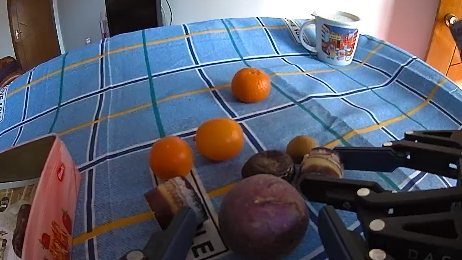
[request] If the dull yellow-brown fruit located at x=301, y=144 gets picked up only if it is not closer to the camera than the purple fruit located at x=264, y=219, does the dull yellow-brown fruit located at x=301, y=144 get picked up?
[reply] yes
[request] If a portrait-mode effect kept the foreground crisp and blurred the background, which of the dull yellow-brown fruit located at x=301, y=144 or the purple fruit located at x=264, y=219 would end up sharper?
[reply] the purple fruit
